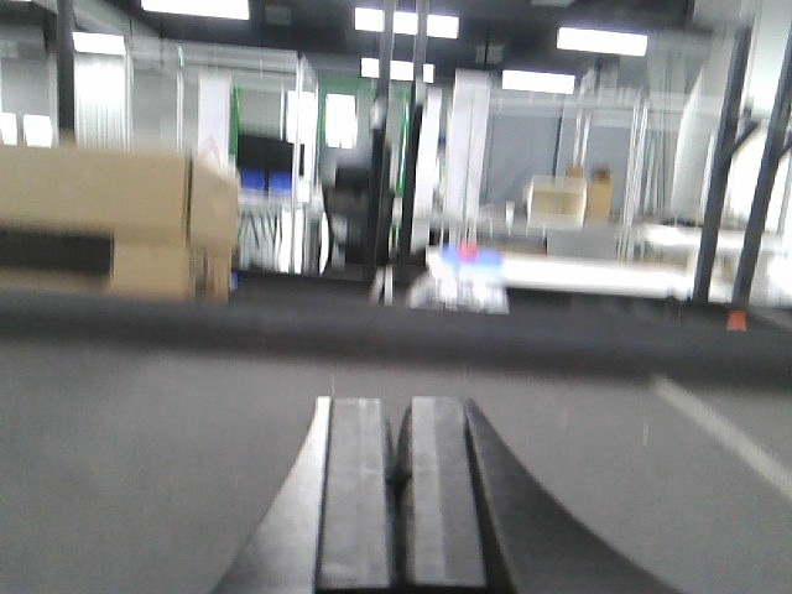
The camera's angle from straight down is 78°.
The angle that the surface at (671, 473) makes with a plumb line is 90°.
